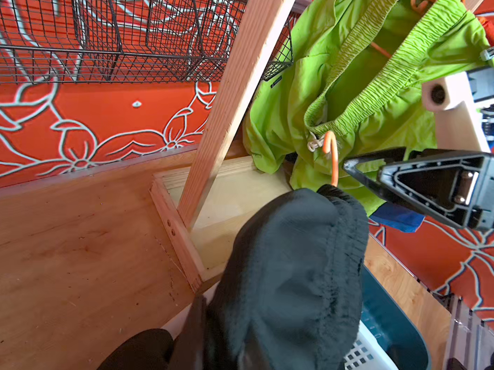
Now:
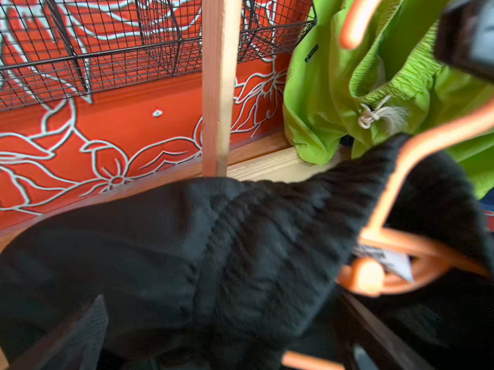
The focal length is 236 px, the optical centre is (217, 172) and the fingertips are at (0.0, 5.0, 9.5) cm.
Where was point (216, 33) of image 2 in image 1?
[244, 66]
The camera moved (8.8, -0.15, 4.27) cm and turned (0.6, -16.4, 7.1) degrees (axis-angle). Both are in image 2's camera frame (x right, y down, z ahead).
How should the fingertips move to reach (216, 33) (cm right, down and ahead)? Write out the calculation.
In image 1: (244, 66)
Lens distortion: small
With the camera's turn undone = (244, 66) rotated by (-0.6, 16.4, -7.1) degrees = (302, 55)
Parallax in x = 302 - 216 = 86 px
Pixels from centre = 302 - 217 = 85 px
Depth = (focal length * move right - pixels from centre * move ahead) / parallax = (236 * 8.8 - 85 * 4.27) / 86 = (2076.8 - 362.95) / 86 = 1713.85 / 86 = 19.9 cm
Right of the camera ≈ -0.1 cm
Down from the camera ≈ -11.0 cm
From the fingertips = (right, down, depth) - fingertips = (-0.1, -11.0, 19.9) - (0.0, 5.0, 9.5) = (-0.1, -16.0, 10.4) cm
Would the fingertips close on that exact spot? no
